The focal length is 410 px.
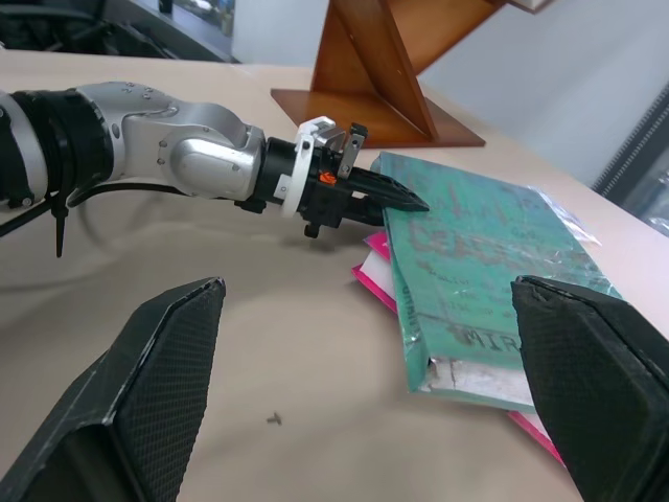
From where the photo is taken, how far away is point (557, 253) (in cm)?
30.9

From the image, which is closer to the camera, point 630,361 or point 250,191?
point 630,361

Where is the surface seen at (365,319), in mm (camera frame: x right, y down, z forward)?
(25, 50, 302)

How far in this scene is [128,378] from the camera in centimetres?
6.0

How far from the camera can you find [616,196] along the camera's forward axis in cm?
71.4

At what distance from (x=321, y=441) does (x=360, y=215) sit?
16.1 cm

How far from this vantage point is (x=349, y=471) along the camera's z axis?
213 mm

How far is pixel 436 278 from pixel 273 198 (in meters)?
0.127

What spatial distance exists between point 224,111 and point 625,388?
0.910 ft

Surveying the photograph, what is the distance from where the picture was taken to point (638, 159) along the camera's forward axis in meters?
0.691

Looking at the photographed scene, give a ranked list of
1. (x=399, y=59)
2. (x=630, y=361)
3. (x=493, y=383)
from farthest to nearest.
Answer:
(x=399, y=59) > (x=493, y=383) > (x=630, y=361)

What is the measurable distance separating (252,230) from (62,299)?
5.70 inches

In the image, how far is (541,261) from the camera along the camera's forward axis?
0.951ft

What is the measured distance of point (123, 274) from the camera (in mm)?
281

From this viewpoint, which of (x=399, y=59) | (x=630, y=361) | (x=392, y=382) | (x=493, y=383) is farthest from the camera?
(x=399, y=59)

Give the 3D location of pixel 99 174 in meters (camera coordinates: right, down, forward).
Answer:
(-0.141, -0.047, 0.249)

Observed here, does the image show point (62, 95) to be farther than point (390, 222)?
No

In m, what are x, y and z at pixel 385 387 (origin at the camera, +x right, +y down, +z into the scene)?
(0.034, 0.086, 0.259)

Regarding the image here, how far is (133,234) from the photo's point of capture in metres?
0.310

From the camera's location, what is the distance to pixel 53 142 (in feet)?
0.730

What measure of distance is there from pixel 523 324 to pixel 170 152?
23.6 cm

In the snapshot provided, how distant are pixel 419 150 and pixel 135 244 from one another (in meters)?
0.380

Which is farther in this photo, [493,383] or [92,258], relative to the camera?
[92,258]
